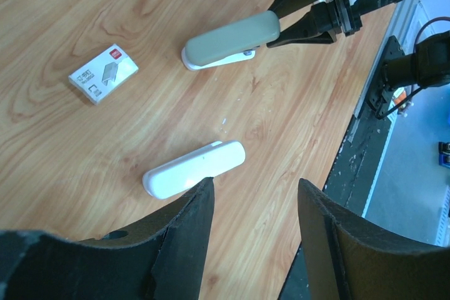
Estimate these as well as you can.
Compared with the jaws, is the small white box near 103,74 on the left or the right?
left

Along the viewing direction, how far away is the small white box near 103,74? (in cm) Round it. Just the number.
25

